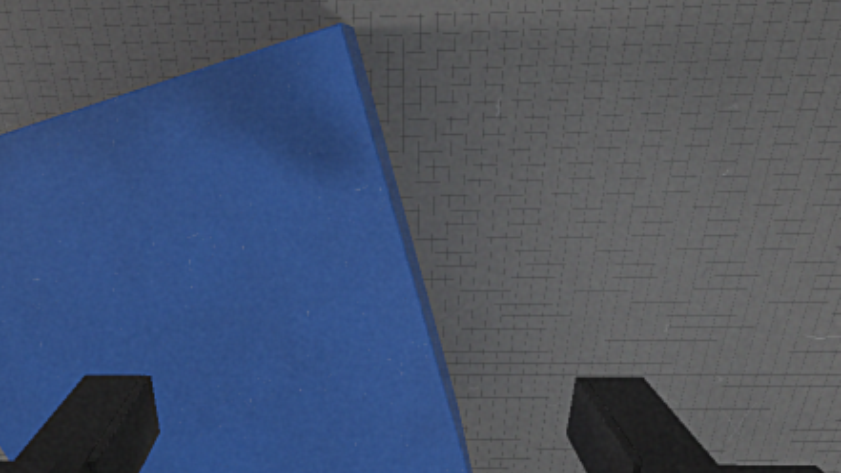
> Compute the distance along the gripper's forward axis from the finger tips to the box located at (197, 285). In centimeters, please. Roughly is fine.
9cm.
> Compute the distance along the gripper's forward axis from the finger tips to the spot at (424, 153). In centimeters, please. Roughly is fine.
18cm.
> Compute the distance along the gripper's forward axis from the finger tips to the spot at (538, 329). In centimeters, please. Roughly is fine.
18cm.
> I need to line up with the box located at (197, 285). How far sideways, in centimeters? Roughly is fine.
Left: 6cm.
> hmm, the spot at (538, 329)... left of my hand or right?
Right.
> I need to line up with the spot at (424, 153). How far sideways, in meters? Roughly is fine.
Right: 0.03m.
